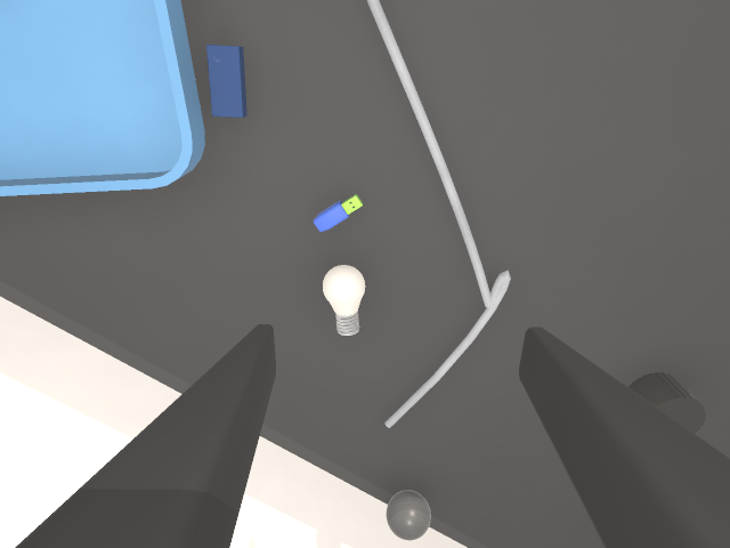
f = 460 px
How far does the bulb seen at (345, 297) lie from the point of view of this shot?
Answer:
31.0 centimeters
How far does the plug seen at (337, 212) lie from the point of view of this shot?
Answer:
30.7 centimeters
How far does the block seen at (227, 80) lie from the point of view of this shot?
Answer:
27.2 centimeters
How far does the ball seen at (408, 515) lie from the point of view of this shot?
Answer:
39.2 centimeters
